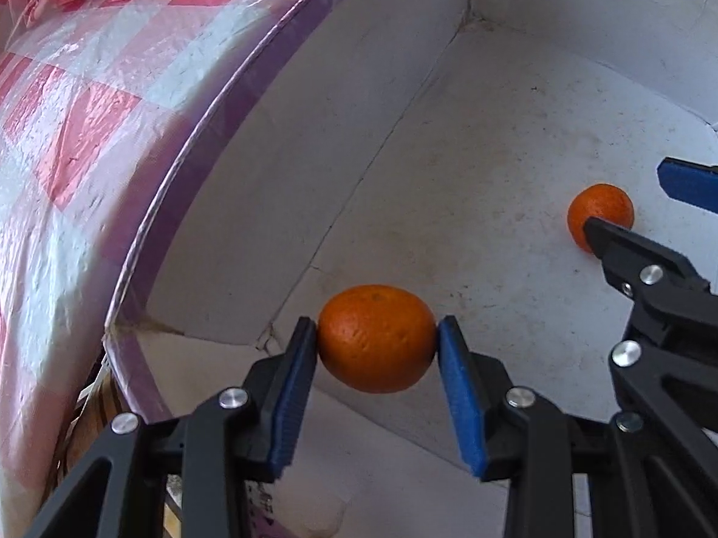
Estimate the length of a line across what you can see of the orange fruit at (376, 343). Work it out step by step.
Actual size ≈ 3.4 cm
Opposite edges: (376, 285), (376, 393)
Apparent size = 393 − 285 = 108 px
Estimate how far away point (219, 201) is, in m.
0.119
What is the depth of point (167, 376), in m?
0.092
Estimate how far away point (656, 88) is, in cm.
21.4
